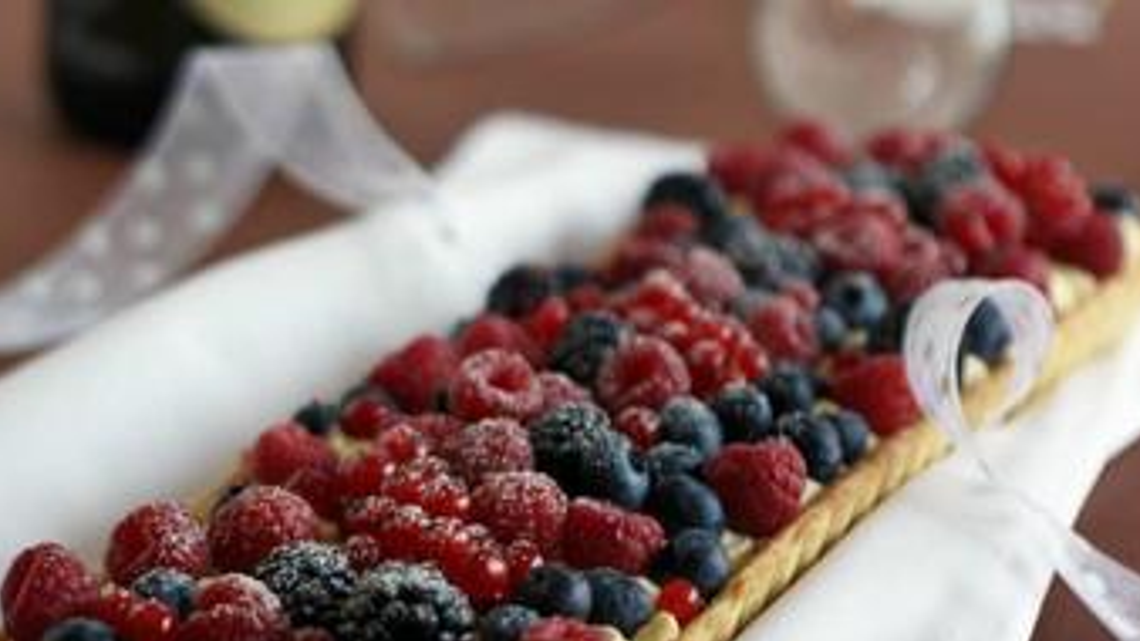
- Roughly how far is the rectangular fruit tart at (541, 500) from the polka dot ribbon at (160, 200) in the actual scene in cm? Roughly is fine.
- 28cm
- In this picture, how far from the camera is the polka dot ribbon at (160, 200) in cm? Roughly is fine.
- It's 90cm away.
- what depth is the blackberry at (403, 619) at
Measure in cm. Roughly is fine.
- 61cm, roughly.
